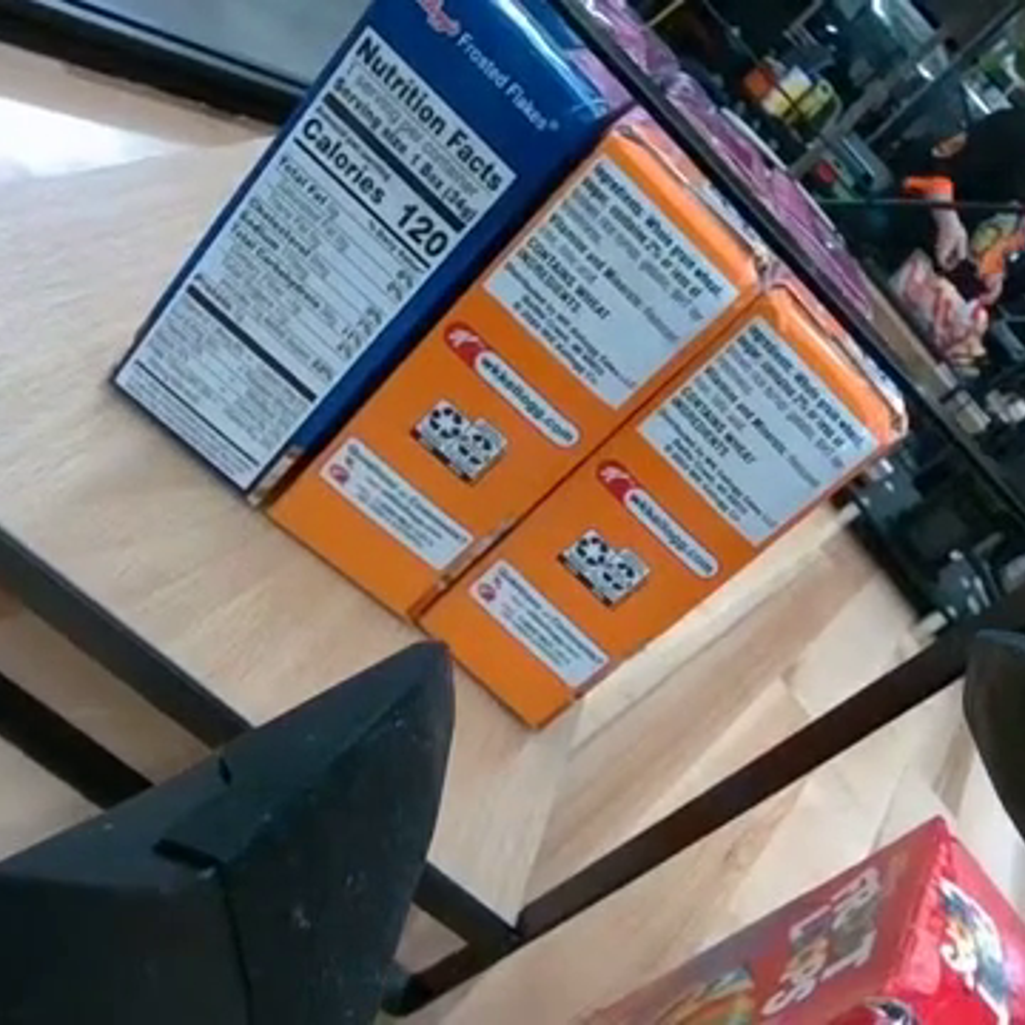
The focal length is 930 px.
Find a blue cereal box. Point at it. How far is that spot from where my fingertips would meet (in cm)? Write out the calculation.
Where the fingertips would meet: pixel (708, 678), depth ≈ 11.0 cm
Blue cereal box: pixel (465, 101), depth ≈ 15.8 cm
Ahead = object depth - fingertip depth = 15.8 - 11.0 = 4.8 cm
Right of the fingertips ≈ -3.7 cm
Down from the fingertips ≈ -9.1 cm
Distance = √(ahead² + right² + down²) = √(4.8² + (-3.7)² + (-9.1)²) = 10.9 cm
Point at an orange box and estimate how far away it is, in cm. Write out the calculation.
Location: (610, 294)
Opposite edges: (450, 309), (597, 442)
Size in pixels = √((597 - 450)² + (442 - 309)²) = 198 px
Actual size ≈ 4.0 cm
Depth = focal length · actual size / size in pixels = 930 · 4.0 / 198 = 18.8 cm
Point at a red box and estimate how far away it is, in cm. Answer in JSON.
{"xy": [903, 949], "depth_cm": 16.0}
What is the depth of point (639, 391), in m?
0.183
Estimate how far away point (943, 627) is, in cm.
73.6
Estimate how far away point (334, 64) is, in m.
0.159
